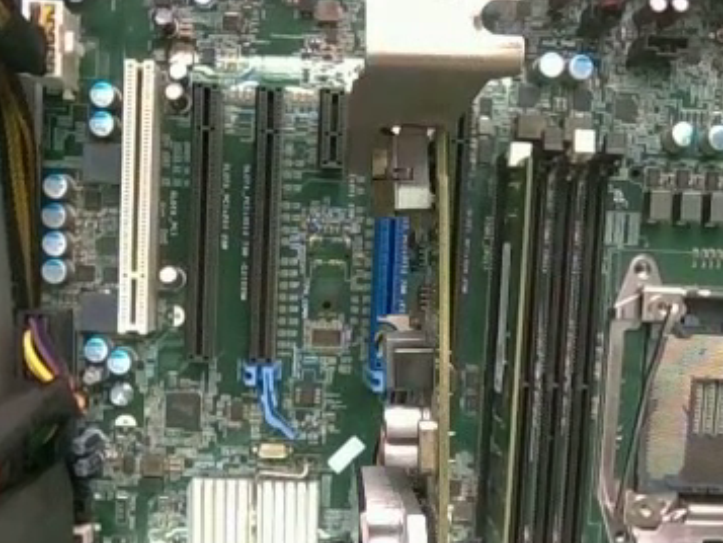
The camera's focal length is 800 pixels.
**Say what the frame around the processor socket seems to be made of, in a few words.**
Silvery metal.

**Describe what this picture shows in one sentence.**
A close view of a green computer motherboard with several expansion slots, memory slots, an upright card, a ribbed silver heatsink and a processor socket at the right edge.

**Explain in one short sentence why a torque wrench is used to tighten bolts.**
It tightens them to a set torque, so they are neither too loose nor too tight.

**Tell me how far into the scene the point at (x=592, y=345) sits, measured from the camera. Use mm. A rough figure will do.**
Looks like 272 millimeters.

**Camera distance of the open processor socket at (x=709, y=406) (mm)? A rough figure will do.**
It's about 275 millimeters away.

**What depth would a depth sensor at the camera report for the green motherboard at (x=256, y=414) (mm)? A rough figure will do.**
268 millimeters.

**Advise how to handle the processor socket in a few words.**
Avoid touching the delicate contacts inside.

